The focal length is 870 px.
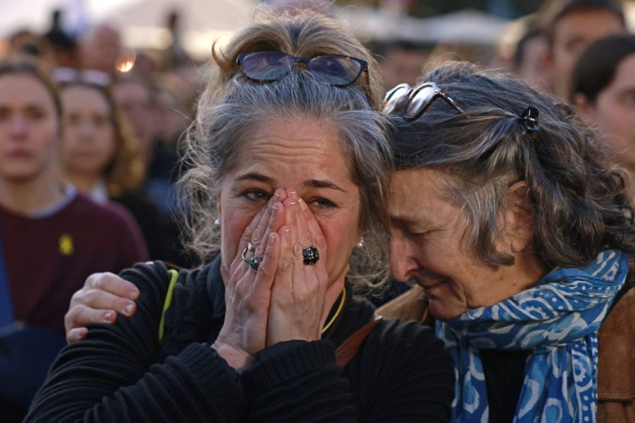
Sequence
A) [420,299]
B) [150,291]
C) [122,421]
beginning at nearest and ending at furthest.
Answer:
1. [122,421]
2. [150,291]
3. [420,299]

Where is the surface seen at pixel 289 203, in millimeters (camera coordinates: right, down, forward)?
(-81, -22, 2509)

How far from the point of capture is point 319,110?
104 inches

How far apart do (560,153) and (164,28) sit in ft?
47.3

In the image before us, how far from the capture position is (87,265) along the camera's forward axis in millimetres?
4464

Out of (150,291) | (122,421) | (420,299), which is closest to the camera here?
(122,421)

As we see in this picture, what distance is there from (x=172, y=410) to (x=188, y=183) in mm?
1063

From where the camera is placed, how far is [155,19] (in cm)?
1673

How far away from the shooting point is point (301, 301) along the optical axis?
251 centimetres

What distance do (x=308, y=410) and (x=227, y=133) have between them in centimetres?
89

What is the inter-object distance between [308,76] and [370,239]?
597 mm

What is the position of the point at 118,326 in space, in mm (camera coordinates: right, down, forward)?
(-588, 340, 2576)

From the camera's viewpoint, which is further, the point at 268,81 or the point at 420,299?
the point at 420,299

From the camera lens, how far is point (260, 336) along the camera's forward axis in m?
2.50

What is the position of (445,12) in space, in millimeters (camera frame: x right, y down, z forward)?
(5874, -9116, 39843)

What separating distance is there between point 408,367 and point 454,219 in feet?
1.59

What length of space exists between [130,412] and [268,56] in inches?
46.0

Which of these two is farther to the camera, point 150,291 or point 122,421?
point 150,291

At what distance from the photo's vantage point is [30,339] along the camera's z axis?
393 cm

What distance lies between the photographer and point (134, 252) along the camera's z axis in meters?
4.68

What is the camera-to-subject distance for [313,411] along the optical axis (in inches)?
92.0

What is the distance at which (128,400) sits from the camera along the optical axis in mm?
2316
